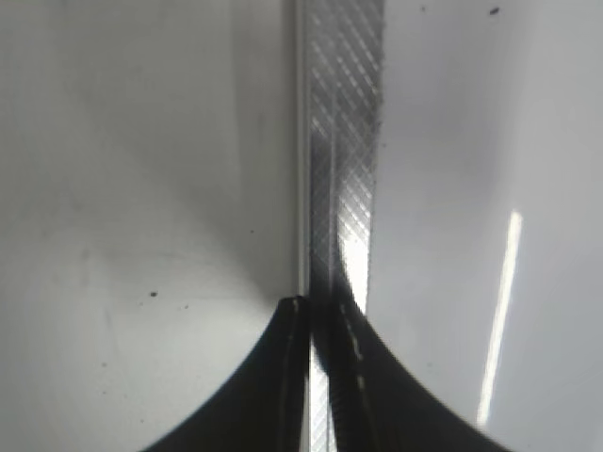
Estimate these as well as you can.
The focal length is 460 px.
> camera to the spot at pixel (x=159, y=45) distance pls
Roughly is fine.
0.09 m.
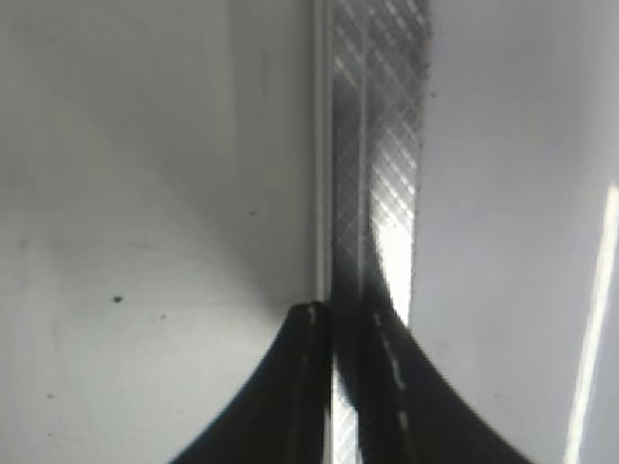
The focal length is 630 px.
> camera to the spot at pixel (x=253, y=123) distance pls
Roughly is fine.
0.11 m.
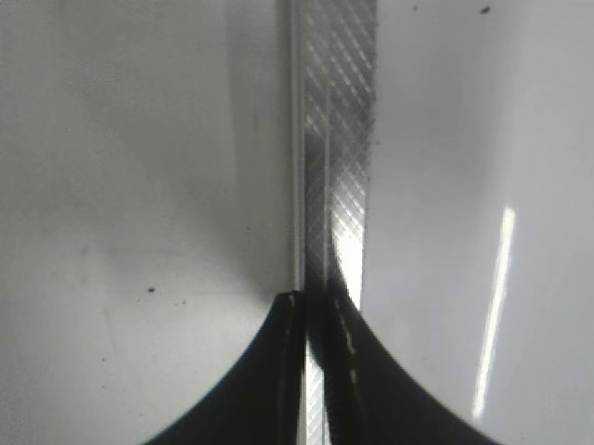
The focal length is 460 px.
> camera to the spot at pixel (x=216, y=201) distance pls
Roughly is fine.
0.11 m.
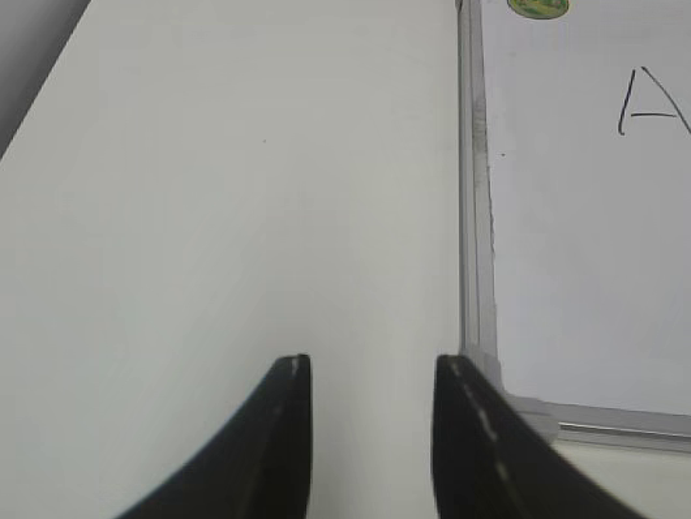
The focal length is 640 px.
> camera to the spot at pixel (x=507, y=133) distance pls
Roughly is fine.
0.49 m.
